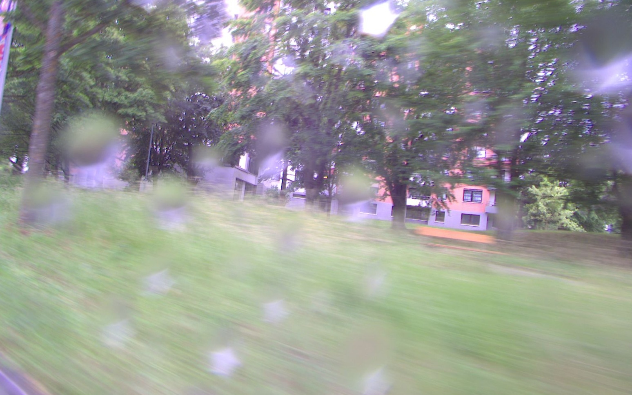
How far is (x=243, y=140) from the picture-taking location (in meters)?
23.8

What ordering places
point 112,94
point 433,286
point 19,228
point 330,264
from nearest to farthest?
point 433,286 → point 330,264 → point 19,228 → point 112,94

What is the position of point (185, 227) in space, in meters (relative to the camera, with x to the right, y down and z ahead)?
(-2.49, 0.56, 7.54)

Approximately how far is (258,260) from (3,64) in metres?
10.7

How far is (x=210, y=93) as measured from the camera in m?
9.39

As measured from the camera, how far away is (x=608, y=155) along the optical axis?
50.8 ft

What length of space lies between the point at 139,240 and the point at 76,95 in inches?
470

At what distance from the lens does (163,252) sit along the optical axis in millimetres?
6700

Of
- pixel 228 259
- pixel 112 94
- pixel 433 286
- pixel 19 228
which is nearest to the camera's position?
pixel 433 286

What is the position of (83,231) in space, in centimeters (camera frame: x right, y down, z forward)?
(-466, 66, 784)

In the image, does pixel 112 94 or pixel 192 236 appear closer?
pixel 192 236

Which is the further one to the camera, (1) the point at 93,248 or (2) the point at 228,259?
(1) the point at 93,248

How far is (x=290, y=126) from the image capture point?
98.2ft

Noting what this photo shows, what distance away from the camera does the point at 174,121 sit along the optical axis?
27.0 metres

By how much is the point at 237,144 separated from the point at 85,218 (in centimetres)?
1607

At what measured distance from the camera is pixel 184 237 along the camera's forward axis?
23.8 ft

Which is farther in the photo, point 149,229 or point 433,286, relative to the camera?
point 149,229

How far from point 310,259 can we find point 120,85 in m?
22.1

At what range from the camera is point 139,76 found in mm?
7541

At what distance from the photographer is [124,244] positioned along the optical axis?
688cm

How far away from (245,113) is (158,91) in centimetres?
1167

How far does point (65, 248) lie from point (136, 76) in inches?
128

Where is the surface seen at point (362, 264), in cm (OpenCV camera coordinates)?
(56, 78, 492)
